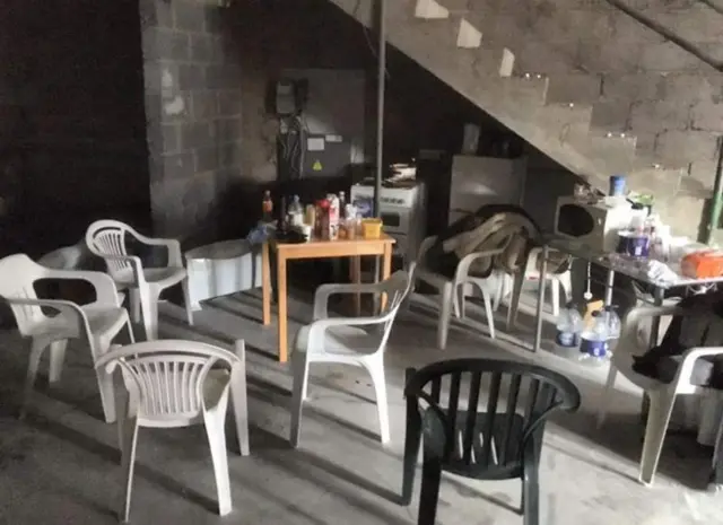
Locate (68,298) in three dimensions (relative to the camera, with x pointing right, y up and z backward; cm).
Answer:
(-192, -24, -467)

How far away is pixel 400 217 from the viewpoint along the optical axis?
482 centimetres

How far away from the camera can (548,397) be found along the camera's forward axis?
2166mm

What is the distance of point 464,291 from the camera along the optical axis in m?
4.66

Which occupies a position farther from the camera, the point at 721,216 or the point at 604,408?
the point at 721,216

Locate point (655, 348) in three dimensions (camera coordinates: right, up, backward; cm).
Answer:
(120, -35, -290)

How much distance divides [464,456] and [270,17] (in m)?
4.13

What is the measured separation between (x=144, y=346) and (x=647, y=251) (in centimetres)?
230

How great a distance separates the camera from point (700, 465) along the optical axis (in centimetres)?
289

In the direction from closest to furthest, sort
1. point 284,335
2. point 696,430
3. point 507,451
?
point 507,451, point 696,430, point 284,335

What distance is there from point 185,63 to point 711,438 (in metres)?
3.68

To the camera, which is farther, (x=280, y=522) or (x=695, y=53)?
(x=695, y=53)

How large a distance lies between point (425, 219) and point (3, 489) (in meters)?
3.51

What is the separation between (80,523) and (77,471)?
1.11ft

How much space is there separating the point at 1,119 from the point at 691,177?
15.8 feet

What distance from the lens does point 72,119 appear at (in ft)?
17.0

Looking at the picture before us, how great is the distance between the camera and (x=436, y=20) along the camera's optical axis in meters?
4.04

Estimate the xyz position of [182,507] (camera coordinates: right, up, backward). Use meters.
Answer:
(-0.64, -0.88, -2.56)

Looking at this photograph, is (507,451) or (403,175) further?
(403,175)

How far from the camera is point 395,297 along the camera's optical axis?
118 inches

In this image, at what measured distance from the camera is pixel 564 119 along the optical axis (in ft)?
13.4

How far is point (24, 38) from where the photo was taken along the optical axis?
5047 mm

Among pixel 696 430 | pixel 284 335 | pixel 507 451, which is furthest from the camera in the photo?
pixel 284 335
